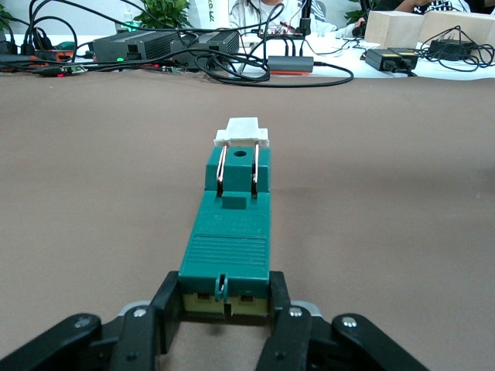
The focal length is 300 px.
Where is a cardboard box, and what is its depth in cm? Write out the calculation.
Pixel: (392, 28)
Edge pixels: (366, 25), (419, 34)
Size in the image = √((419 − 366)² + (34 − 25)²) = 54 px
Actual size ≈ 16.3 cm
Distance = focal length × actual size / size in the image = 300 × 16.3 / 54 = 90.6 cm
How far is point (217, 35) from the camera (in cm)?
70.5
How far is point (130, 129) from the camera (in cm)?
36.3
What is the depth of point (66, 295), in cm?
16.4
